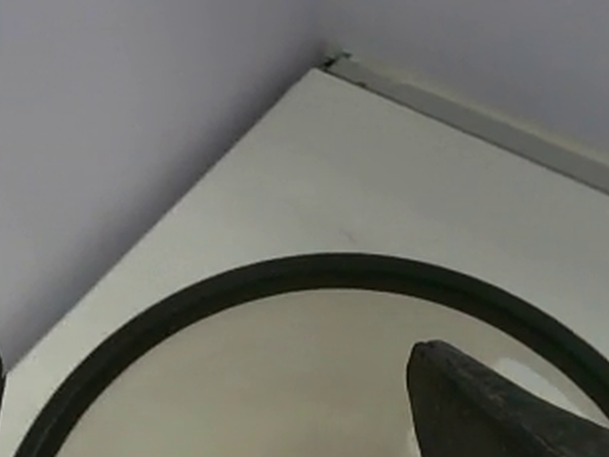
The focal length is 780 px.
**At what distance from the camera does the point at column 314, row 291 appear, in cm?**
Approx. 25.7 centimetres.

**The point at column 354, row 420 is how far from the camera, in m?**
Approx. 0.264 metres.

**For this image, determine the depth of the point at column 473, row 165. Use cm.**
Approx. 60.0 centimetres.

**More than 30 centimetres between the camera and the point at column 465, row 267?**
Yep.

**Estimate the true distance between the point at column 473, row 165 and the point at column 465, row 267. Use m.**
Approx. 0.094 metres.

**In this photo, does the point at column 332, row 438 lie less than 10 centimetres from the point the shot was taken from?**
Nope.

